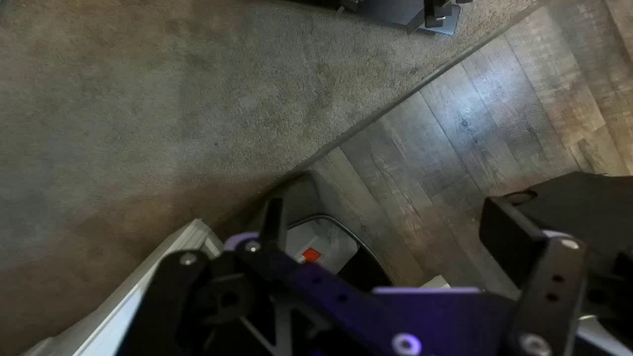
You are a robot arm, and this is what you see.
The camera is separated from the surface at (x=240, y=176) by 117 cm.
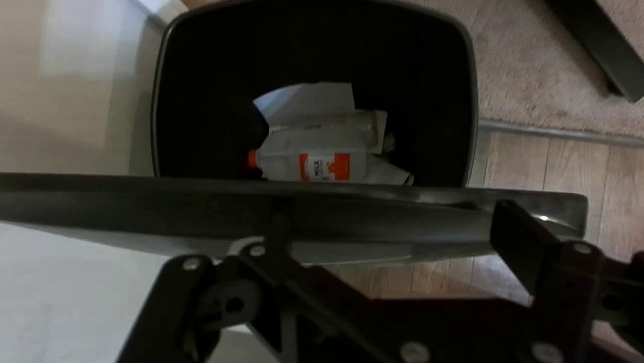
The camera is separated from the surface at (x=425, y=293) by 103 cm.
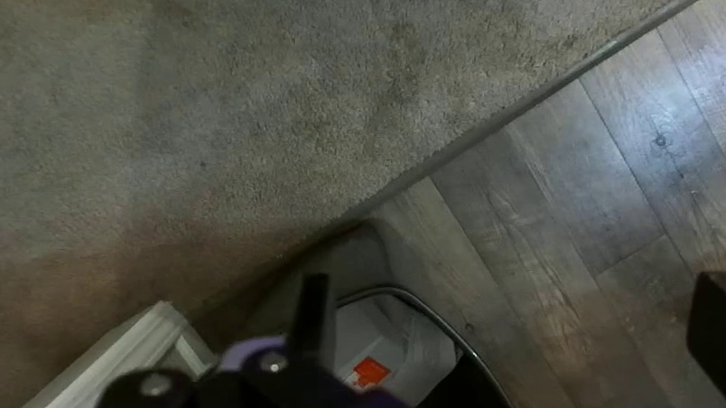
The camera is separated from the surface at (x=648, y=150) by 116 cm.
